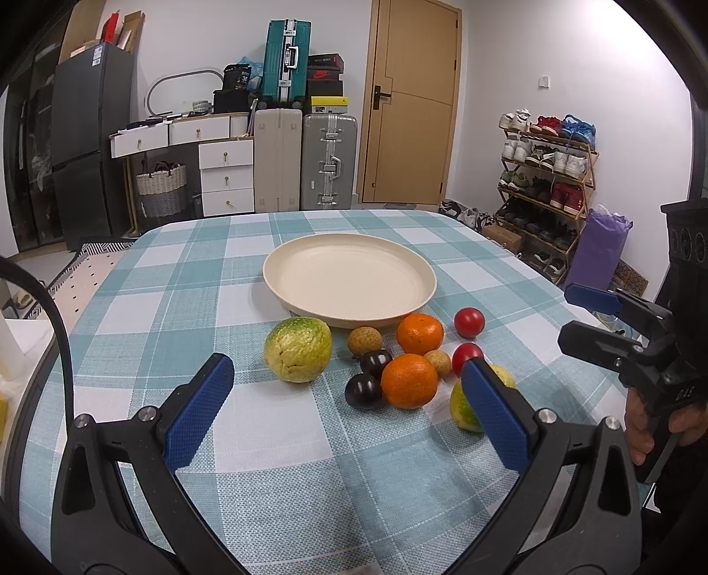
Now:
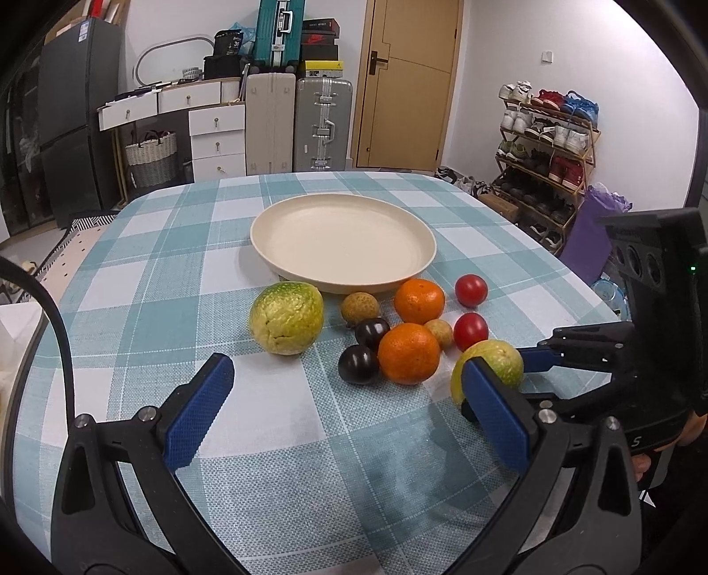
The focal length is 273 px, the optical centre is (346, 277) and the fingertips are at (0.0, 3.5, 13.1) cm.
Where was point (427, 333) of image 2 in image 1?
[426, 363]
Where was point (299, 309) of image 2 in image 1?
[310, 341]
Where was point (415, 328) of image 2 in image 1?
[414, 358]
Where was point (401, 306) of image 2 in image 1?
[403, 339]
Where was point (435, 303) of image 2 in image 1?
[434, 335]
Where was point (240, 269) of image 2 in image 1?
[253, 304]
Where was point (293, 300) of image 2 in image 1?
[304, 334]
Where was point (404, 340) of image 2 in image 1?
[404, 369]
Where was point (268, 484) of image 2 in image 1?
[279, 497]
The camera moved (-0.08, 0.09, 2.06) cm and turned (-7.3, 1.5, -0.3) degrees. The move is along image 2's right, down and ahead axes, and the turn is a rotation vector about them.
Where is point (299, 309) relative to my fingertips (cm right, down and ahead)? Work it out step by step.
Same point in image 1: (310, 341)
Lens distortion: small
Without the rotation = (310, 341) rotated by (7.3, -1.5, 0.3) degrees = (303, 305)
Shift in x = 303 - 299 = 4 px, too small to triangulate
Depth ~ 16.4 cm
Right of the camera = (x - centre x) * depth / focal length = (299 - 346) * 16.4 / 273 = -2.8 cm
Down from the camera = (y - centre y) * depth / focal length = (309 - 277) * 16.4 / 273 = 1.9 cm
From the fingertips = (right, down, depth) - fingertips = (-2.8, 1.9, 16.4) - (0.0, 3.5, 13.1) = (-2.8, -1.6, 3.3) cm
If I closed now, would that point be between the fingertips? no
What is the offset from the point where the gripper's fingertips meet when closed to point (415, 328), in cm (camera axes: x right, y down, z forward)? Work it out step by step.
Same point in image 1: (414, 358)
Lens distortion: too large to triangulate
Depth ~ 16.5 cm
Right of the camera ~ 4.3 cm
Down from the camera ~ 3.2 cm
From the fingertips = (right, down, depth) - fingertips = (4.3, 3.2, 16.5) - (0.0, 3.5, 13.1) = (4.3, -0.3, 3.4) cm
If I closed now, would that point be between the fingertips? no
